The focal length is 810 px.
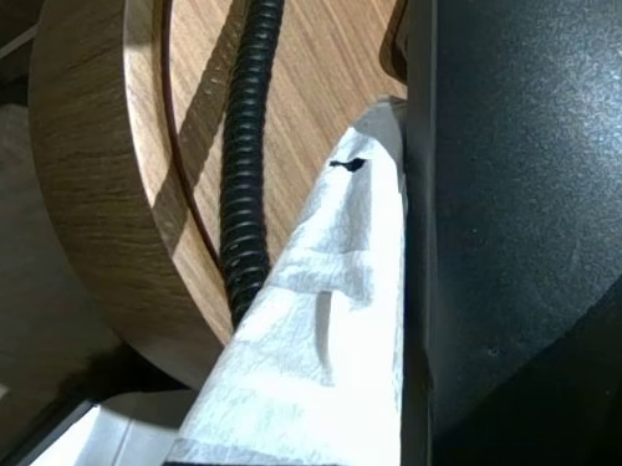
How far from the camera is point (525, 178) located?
0.090 metres

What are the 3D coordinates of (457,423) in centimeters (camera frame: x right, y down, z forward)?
(1.7, 2.1, 9.1)

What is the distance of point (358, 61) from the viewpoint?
0.396m

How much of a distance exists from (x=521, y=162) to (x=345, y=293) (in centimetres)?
2.8

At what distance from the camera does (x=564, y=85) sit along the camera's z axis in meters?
0.090

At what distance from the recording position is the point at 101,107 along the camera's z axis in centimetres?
34.5

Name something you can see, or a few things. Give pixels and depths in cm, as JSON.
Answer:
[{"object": "phone handset", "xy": [539, 86], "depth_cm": 9.0}]

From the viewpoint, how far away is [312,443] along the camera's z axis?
66mm

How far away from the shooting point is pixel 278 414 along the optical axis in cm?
6.9

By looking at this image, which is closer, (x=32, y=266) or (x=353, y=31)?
(x=353, y=31)

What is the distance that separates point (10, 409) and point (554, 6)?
0.910m

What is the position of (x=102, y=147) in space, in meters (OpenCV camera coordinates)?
(-0.082, -0.036, 0.347)

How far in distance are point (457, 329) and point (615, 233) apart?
2.1cm

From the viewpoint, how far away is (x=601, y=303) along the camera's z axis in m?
0.089

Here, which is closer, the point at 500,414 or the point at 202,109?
the point at 500,414

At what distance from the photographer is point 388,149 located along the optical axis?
97mm

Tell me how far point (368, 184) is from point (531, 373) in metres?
0.028

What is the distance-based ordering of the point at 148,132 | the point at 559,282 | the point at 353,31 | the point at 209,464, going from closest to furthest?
the point at 209,464, the point at 559,282, the point at 148,132, the point at 353,31
